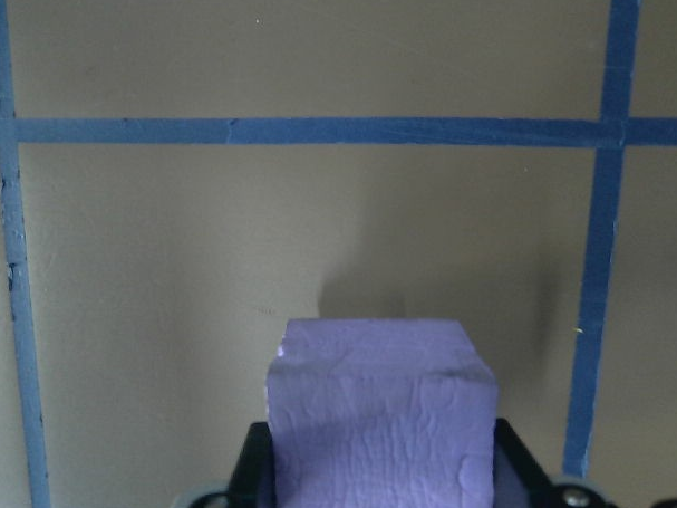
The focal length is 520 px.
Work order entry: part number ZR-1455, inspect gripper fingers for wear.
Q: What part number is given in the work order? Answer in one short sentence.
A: The part number is ZR-1455.
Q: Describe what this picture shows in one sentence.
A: A gripper holds a purple block above a tan surface marked with lines of blue tape.
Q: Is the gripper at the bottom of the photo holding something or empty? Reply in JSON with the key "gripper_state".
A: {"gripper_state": "holding something"}
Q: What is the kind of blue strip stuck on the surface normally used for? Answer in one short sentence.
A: Tape like this is normally used for marking out areas or masking off surfaces.
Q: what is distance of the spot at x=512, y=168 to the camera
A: 19.2 cm
